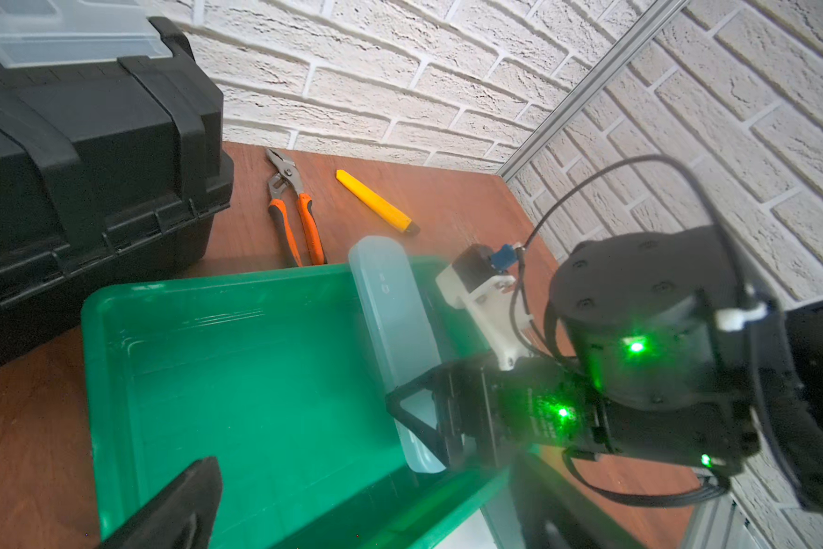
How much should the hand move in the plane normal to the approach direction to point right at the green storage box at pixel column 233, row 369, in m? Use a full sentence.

To center the green storage box at pixel column 233, row 369 on the tool axis, the gripper moves 0.124 m to the left and 0.104 m down.

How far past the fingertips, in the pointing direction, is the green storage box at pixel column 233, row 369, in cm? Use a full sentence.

The forward distance from the fingertips along the gripper's axis to the green storage box at pixel column 233, row 369 is 16.5 cm.

